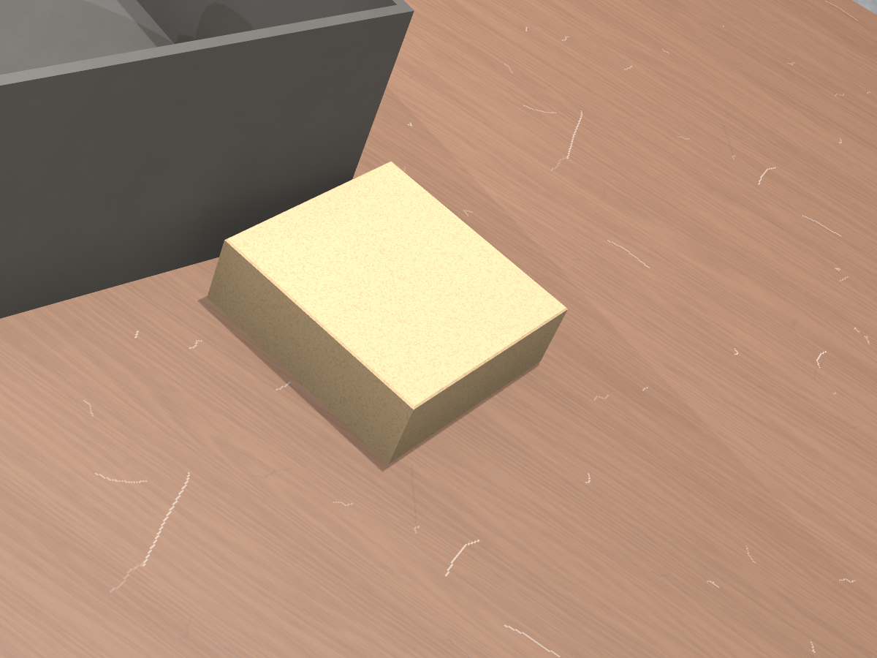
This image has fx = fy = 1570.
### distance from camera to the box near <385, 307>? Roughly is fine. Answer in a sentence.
The box near <385, 307> is at a depth of 641 mm.

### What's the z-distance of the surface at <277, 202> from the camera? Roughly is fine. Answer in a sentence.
The surface at <277, 202> appears at a camera distance of 680 mm.

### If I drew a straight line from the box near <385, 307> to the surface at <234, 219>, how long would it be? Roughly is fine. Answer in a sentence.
Measured point to point, the box near <385, 307> and the surface at <234, 219> are 81 mm apart.

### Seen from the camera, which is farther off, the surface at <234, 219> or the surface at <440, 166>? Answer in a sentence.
When the surface at <234, 219> and the surface at <440, 166> are compared by camera distance, the farther is the surface at <440, 166>.

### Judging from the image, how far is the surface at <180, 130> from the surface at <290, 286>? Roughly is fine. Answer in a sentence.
The Euclidean distance from the surface at <180, 130> to the surface at <290, 286> measures 76 mm.

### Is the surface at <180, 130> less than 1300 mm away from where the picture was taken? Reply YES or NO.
YES

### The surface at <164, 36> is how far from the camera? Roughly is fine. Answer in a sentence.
The surface at <164, 36> appears at a camera distance of 777 mm.

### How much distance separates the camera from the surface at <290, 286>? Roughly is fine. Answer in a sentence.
The z-distance from the camera to the surface at <290, 286> is 632 mm.

